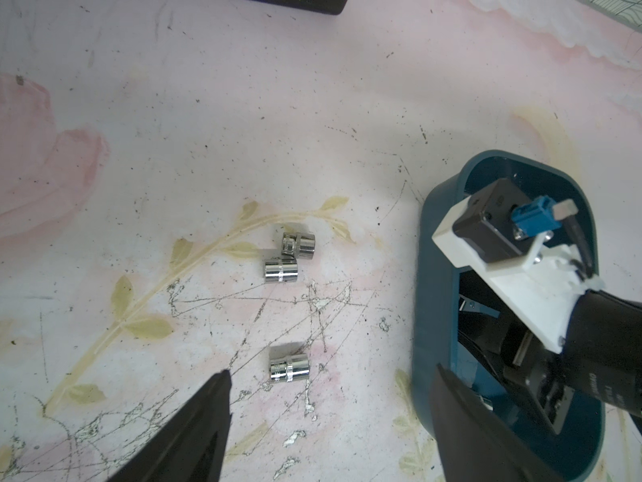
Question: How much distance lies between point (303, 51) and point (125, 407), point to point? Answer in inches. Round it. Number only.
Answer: 12

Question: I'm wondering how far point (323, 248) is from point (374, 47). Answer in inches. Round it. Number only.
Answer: 8

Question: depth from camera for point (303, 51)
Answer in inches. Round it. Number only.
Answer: 10

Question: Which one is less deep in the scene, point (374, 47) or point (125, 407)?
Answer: point (125, 407)

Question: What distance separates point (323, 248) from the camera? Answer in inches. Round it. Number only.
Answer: 9

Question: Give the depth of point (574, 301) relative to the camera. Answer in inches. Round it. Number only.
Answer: 6

